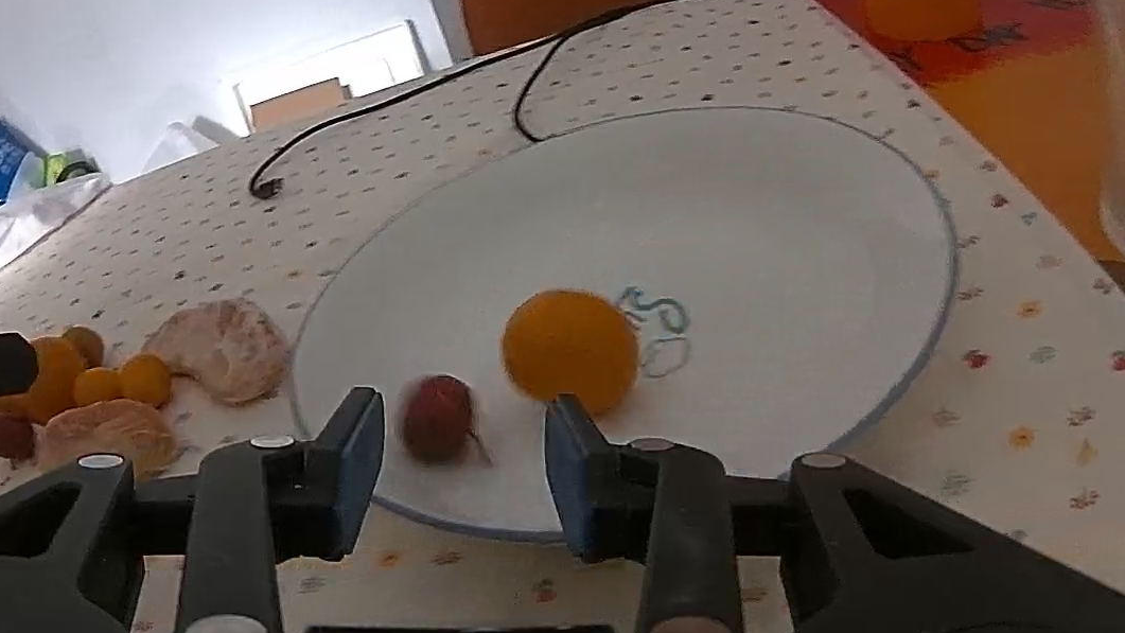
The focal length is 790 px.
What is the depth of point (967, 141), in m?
0.27
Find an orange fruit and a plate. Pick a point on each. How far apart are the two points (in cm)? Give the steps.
Orange fruit: at (564, 339), depth ~ 21.8 cm
Plate: at (776, 258), depth ~ 25.2 cm
Offset in the image plane ~ 8.0 cm
Depth offset = 25.2 - 21.8 = 3.4 cm
Straight-line distance = sqrt(offset in the image plane**2 + depth offset**2) = sqrt(8.0**2 + 3.4**2) = 8.7 cm
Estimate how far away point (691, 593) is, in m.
0.06
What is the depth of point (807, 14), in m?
0.46
